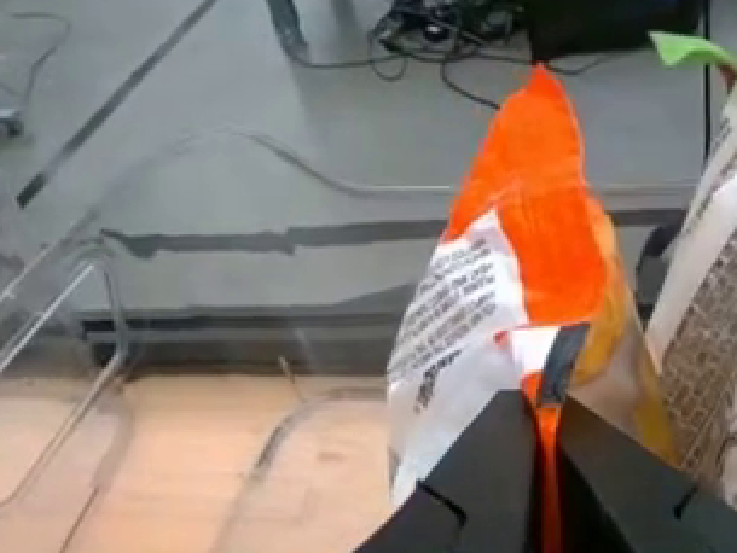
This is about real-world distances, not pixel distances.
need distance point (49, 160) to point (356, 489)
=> 2.54 metres
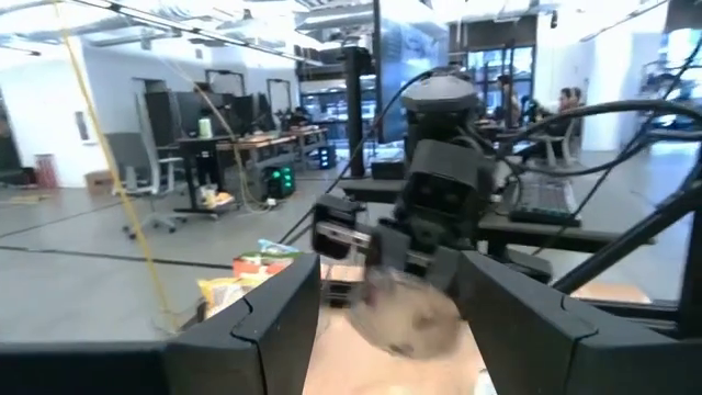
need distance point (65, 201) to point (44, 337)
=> 3.97 metres
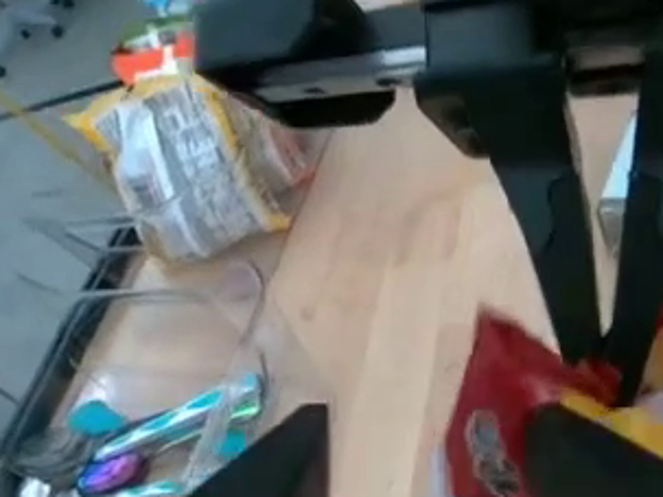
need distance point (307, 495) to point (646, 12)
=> 0.11 metres
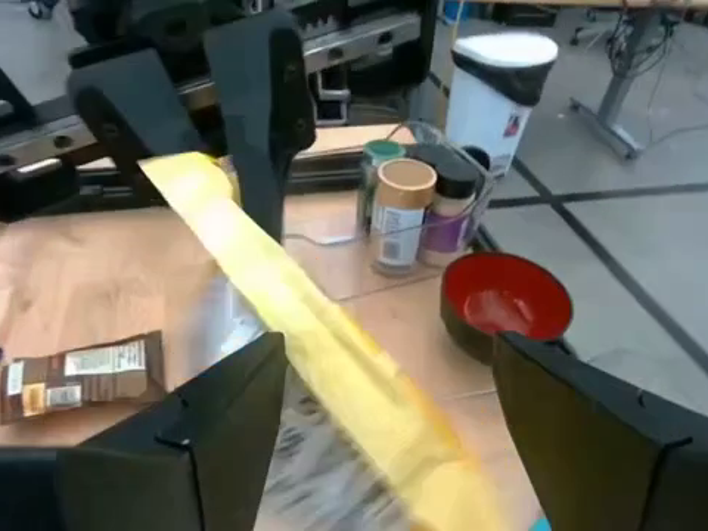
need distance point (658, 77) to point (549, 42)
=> 2.10 metres
